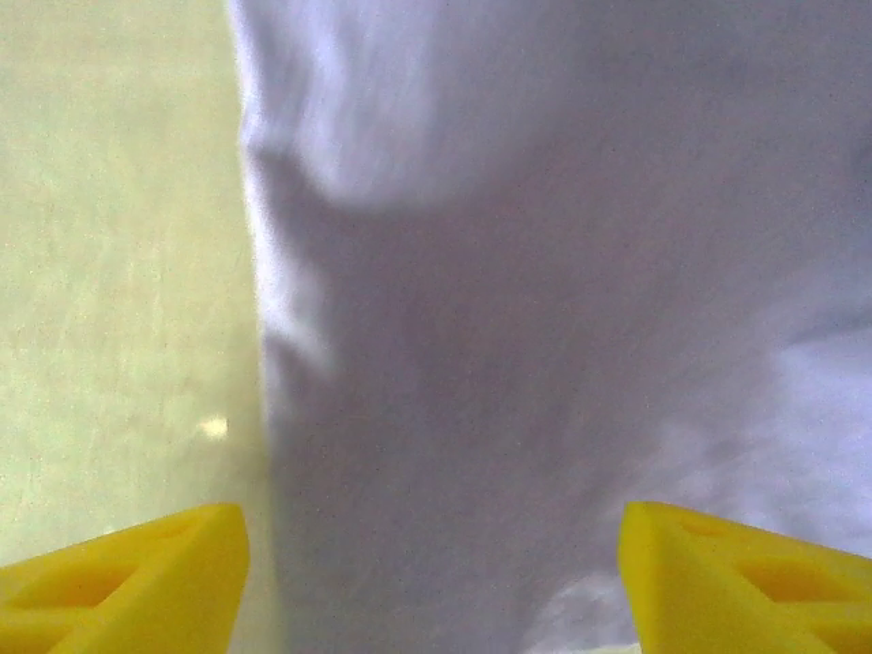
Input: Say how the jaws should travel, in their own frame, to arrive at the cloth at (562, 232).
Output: Right by 3.0 centimetres, then up by 3.9 centimetres, then forward by 5.1 centimetres.
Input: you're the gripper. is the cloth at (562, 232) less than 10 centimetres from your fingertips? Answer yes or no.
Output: Yes.
